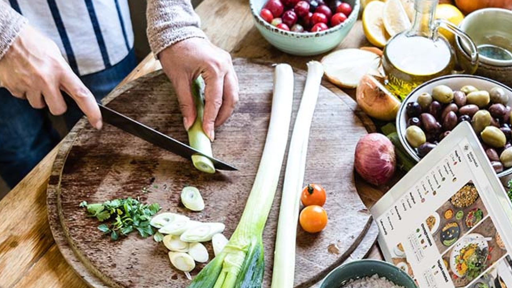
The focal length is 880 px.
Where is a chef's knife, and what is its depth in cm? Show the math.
Location: (155, 136)
Endpoints: (98, 104), (236, 169)
Apparent size = √((236 - 98)² + (169 - 104)²) = 153 px
Real size ≈ 17.6 cm
Distance = focal length · real size / apparent size = 880 · 17.6 / 153 = 101.2 cm
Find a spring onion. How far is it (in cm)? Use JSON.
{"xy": [293, 201], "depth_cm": 98.3}
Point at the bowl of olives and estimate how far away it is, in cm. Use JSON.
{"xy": [474, 109], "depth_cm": 101.9}
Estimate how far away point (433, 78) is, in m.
1.08
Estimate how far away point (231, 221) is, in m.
0.97
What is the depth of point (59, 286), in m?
0.92
